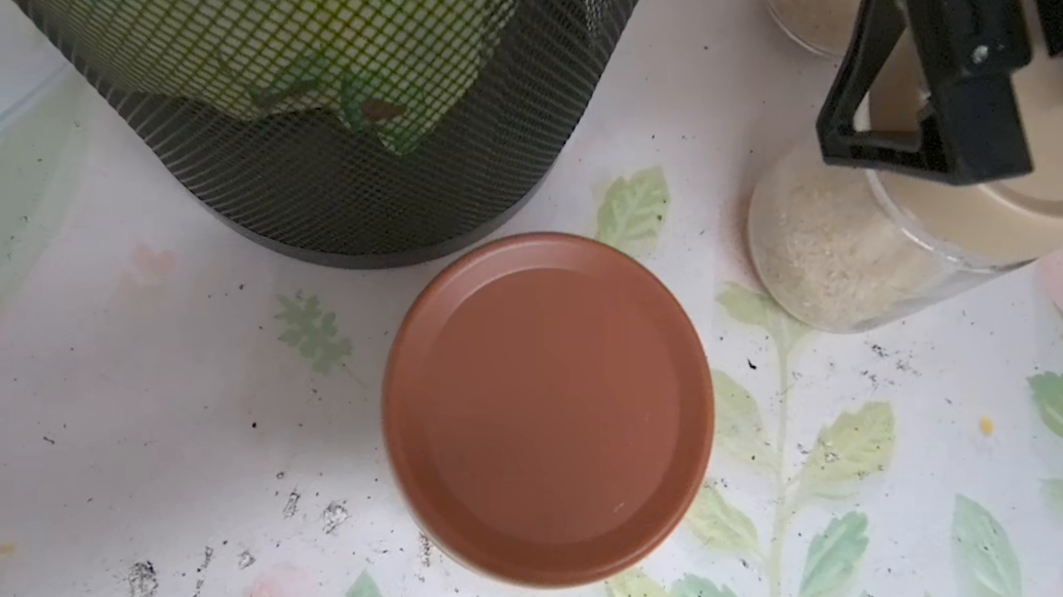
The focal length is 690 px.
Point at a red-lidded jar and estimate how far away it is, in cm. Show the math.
Pixel: (548, 407)
Opposite edges: (548, 232), (548, 589)
Span in the image = 589 - 232 = 357 px
Physical span ~ 8.1 cm
Distance = focal length * physical span / span in the image = 690 * 8.1 / 357 = 15.7 cm
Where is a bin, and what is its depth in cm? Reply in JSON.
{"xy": [275, 185], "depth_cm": 22.4}
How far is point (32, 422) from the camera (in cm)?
25.4
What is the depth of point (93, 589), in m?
0.25
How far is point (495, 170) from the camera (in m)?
0.23
